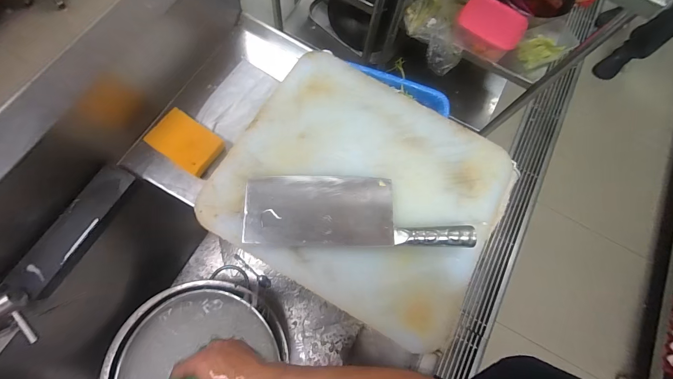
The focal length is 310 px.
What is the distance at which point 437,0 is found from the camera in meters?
1.009

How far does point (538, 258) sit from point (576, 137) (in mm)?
829

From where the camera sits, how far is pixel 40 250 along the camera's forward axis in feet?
1.387

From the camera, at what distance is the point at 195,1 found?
0.465m

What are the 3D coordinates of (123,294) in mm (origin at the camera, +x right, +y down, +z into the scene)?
(-460, 226, 659)

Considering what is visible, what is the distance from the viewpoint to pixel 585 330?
1.444m

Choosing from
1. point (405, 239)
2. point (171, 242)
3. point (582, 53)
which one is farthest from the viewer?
point (582, 53)

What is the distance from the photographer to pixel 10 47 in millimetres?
1506

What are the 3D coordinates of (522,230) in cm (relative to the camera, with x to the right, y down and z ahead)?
(87.9, 19.5, 144.7)

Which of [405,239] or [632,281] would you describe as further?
[632,281]

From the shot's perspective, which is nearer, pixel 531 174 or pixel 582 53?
pixel 582 53

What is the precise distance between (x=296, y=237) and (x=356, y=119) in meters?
0.209

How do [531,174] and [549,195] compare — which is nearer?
[531,174]

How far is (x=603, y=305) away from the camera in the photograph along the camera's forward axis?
1.432m

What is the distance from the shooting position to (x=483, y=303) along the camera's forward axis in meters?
1.336

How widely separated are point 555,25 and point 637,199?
1.173 metres

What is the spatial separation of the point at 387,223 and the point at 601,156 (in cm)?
200.6

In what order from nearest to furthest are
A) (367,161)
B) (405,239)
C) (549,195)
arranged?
1. (405,239)
2. (367,161)
3. (549,195)

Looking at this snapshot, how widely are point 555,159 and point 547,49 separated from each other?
1278mm

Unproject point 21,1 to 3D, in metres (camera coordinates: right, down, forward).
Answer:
(-1.490, -0.888, 1.446)

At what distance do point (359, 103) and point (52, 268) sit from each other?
19.61 inches

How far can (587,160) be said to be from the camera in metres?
1.847

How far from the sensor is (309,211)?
435 millimetres
